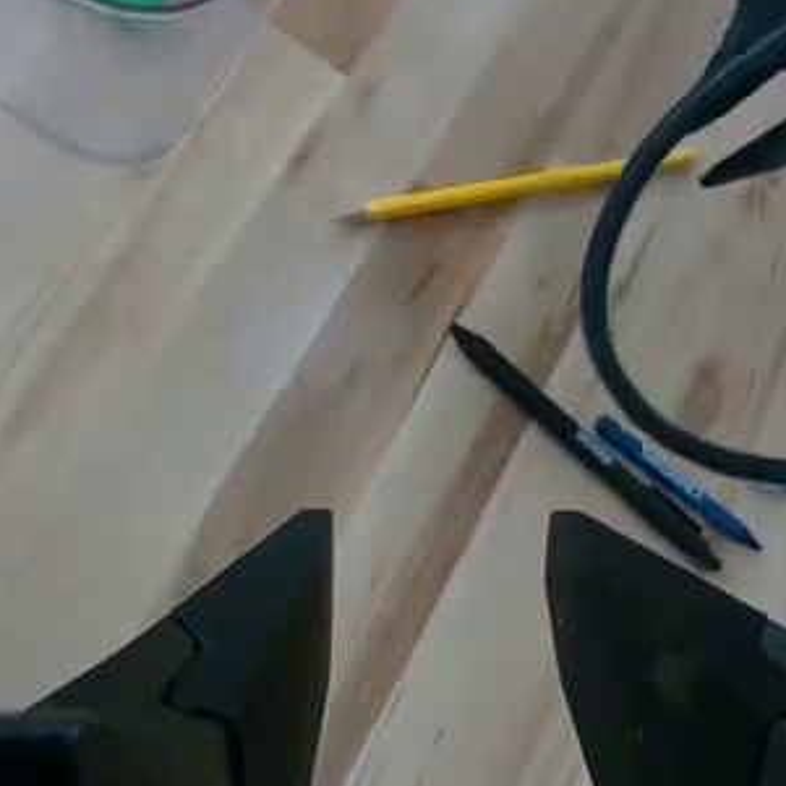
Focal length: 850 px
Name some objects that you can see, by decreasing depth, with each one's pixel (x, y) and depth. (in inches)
1. yellow pencil: [599, 173]; 13.9 in
2. blue pen: [612, 432]; 13.1 in
3. black pen: [575, 440]; 12.9 in

